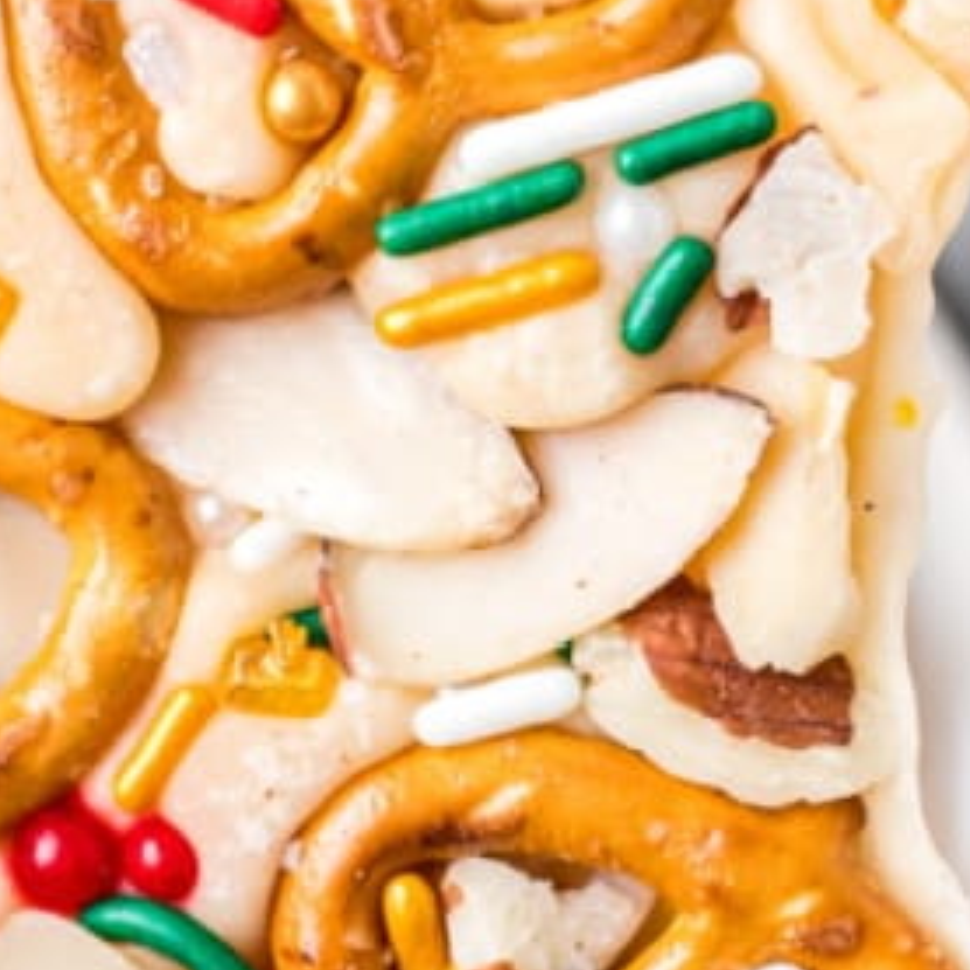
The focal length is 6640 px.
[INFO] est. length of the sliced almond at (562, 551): 2.8 centimetres
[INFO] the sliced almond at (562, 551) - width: 1.1 centimetres
